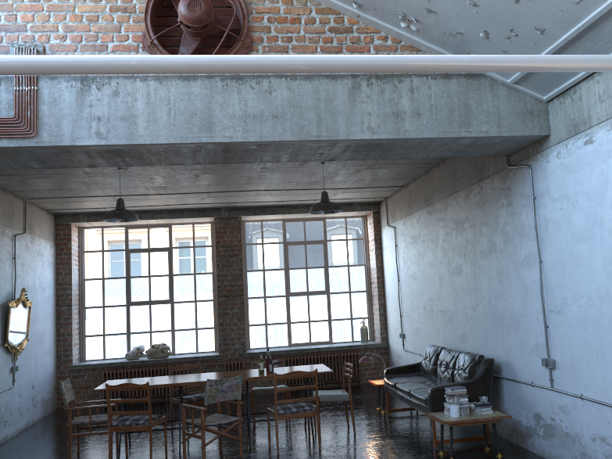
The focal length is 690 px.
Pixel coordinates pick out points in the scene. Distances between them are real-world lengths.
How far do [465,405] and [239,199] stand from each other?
23.6 ft

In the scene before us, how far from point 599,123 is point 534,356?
114 inches

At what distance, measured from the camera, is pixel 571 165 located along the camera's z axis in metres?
6.65

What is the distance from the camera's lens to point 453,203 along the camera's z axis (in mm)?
10250

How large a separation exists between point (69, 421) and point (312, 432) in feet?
10.3

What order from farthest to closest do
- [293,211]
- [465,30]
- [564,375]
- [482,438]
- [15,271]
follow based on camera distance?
1. [293,211]
2. [15,271]
3. [482,438]
4. [564,375]
5. [465,30]

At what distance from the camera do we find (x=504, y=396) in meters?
8.67

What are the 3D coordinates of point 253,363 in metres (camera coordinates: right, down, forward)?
(-0.83, 2.14, 11.28)

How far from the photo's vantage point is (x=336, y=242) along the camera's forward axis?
16.0 m

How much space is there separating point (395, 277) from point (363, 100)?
773 cm

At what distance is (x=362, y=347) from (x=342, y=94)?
29.4 ft

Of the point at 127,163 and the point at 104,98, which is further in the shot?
the point at 127,163

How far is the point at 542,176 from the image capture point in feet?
23.9

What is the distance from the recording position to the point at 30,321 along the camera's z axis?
41.0 ft

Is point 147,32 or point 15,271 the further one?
point 15,271

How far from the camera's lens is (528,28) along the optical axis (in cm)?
592

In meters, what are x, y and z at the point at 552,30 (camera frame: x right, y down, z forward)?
(2.12, -1.70, 5.79)

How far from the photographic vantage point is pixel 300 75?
6824mm

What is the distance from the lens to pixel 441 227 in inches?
430

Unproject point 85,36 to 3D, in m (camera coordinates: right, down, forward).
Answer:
(-2.12, -1.86, 6.74)

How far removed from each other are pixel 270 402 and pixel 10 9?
8637mm

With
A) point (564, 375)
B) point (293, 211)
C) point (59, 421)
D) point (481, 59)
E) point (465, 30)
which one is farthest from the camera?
point (293, 211)

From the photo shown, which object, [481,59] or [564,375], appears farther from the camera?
[564,375]
